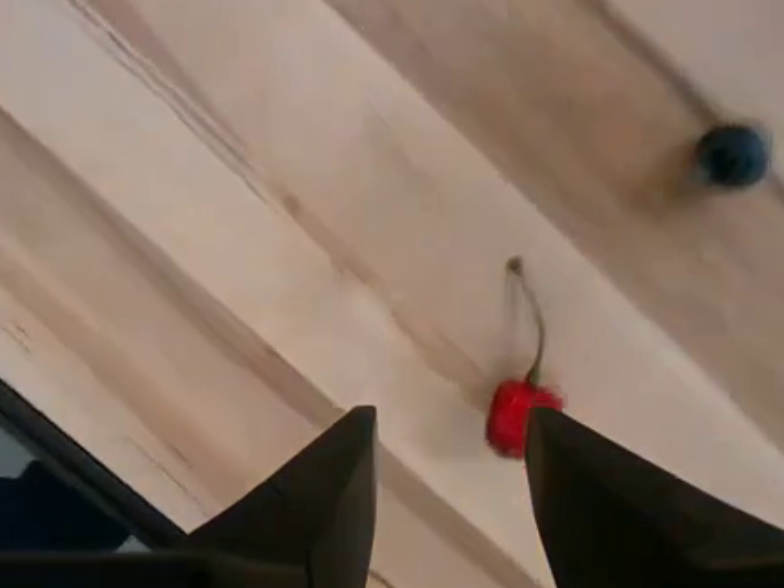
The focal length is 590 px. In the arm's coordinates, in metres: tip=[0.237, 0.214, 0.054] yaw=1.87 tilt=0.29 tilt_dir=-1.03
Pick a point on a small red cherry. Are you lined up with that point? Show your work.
Small red cherry: pixel (512, 415)
Where the gripper would land: (504, 310)
Gap right in the picture ≈ 0.005 m
Gap up in the picture ≈ -0.029 m
Picture right, in the arm's axes = (cos(yaw), sin(yaw)) = (cos(1.87), sin(1.87)) = (-0.295, 0.956)
Picture up, in the arm's axes = (-sin(yaw), cos(yaw)) = (-0.956, -0.295)
Move = gap right × picture right + gap up × picture up = 0.005 × (-0.295, 0.956) + (-0.029) × (-0.956, -0.295) = (0.026, 0.013) m
New position = tip + move = (0.237, 0.214) + (0.026, 0.013) = (0.263, 0.227) m
Distance to move = √(0.026² + 0.013²) = 0.029 m
Lined up (within 0.02 m)? 0.029 ≥ 0.02, so no
